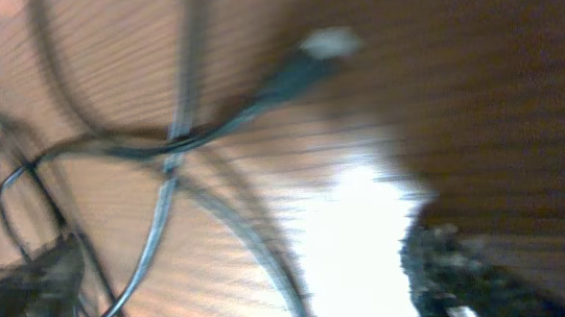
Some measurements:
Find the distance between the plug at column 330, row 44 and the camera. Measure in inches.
3.6 inches or so.
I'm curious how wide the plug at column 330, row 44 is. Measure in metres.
The plug at column 330, row 44: about 0.011 metres.
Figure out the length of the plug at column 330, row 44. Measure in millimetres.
About 31 millimetres.
